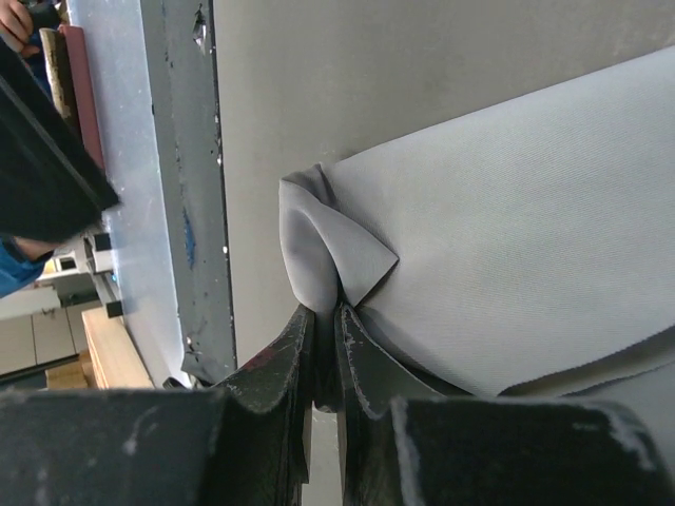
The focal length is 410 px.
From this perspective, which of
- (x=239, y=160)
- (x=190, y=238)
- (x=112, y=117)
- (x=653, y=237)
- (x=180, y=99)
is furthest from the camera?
(x=112, y=117)

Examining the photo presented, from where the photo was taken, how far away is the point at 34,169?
0.132 m

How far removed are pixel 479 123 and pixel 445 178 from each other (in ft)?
0.051

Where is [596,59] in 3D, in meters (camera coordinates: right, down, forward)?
(0.047, -0.035, 0.073)

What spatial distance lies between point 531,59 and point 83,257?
92.7 cm

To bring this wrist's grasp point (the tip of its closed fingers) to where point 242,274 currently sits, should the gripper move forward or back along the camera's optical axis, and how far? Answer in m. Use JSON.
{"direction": "forward", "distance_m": 0.091}

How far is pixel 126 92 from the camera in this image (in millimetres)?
373

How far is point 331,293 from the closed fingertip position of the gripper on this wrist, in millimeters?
15

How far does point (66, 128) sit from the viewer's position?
0.144m

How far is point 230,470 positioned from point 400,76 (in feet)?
0.350

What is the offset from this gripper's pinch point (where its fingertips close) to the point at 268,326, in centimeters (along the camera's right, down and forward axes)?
(-3.3, 1.7, 7.3)

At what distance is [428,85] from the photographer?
0.105 m

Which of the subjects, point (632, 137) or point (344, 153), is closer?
point (632, 137)

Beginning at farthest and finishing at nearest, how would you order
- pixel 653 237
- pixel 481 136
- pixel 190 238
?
1. pixel 190 238
2. pixel 481 136
3. pixel 653 237

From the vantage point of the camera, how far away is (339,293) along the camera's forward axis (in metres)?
0.140

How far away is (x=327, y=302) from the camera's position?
0.135 meters

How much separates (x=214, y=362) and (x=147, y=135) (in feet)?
0.631

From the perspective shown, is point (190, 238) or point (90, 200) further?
point (190, 238)

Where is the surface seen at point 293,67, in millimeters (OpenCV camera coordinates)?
(-17, -71, 155)

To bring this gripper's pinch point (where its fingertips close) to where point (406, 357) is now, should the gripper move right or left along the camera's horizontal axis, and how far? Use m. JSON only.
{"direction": "right", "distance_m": 0.025}

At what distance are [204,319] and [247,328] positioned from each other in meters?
0.079

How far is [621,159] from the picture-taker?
72 millimetres

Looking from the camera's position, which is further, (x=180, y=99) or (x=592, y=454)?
(x=180, y=99)

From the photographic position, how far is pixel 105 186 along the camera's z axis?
15.0 cm

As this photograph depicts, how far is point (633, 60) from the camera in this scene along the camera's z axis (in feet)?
0.226

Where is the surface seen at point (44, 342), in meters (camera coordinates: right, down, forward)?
(-2.237, 0.654, 3.122)

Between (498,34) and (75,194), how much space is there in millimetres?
135
